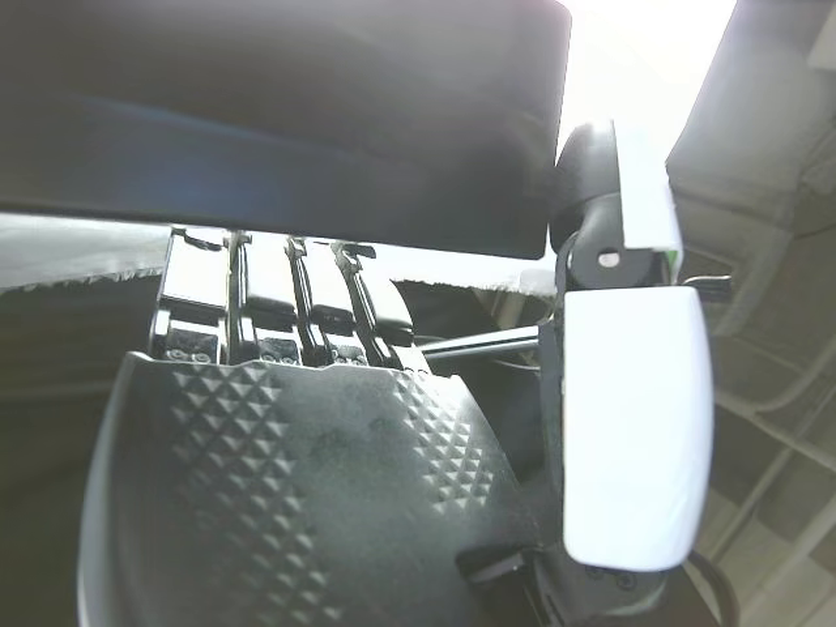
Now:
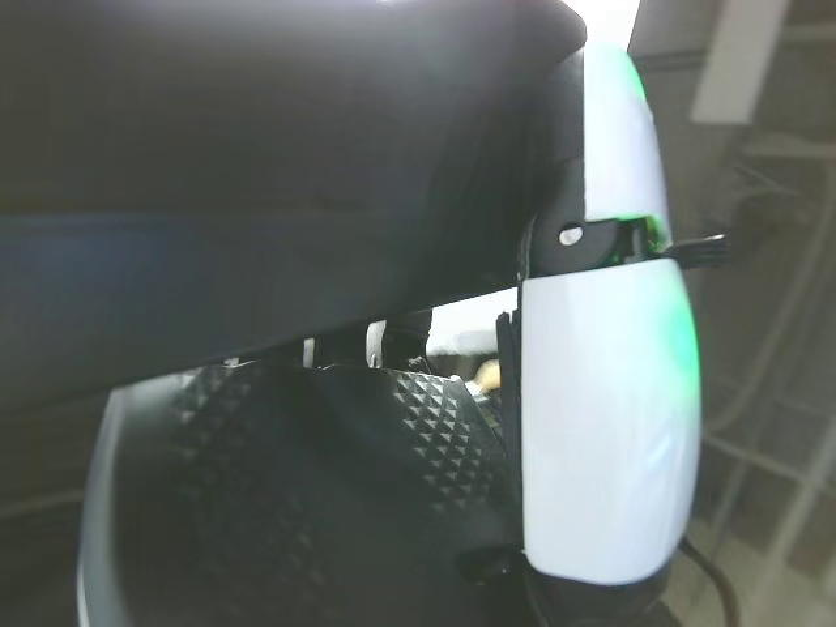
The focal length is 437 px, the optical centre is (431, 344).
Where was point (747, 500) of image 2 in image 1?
[783, 488]
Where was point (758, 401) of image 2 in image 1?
[817, 390]
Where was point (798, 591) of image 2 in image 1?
[818, 583]
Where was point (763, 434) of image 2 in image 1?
[815, 424]
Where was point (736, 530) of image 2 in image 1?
[764, 516]
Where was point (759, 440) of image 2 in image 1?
[809, 430]
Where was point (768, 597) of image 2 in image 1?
[785, 584]
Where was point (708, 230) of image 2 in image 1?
[800, 199]
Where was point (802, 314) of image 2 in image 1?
out of view
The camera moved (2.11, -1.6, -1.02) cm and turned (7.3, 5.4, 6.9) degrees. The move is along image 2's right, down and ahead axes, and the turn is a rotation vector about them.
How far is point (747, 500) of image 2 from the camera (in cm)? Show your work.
Match in image 1: (783, 488)
Lens distortion: too large to triangulate
Depth ≈ 220.5 cm
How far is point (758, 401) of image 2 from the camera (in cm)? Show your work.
Match in image 1: (817, 390)
Lens distortion: too large to triangulate
Depth ≈ 212.3 cm
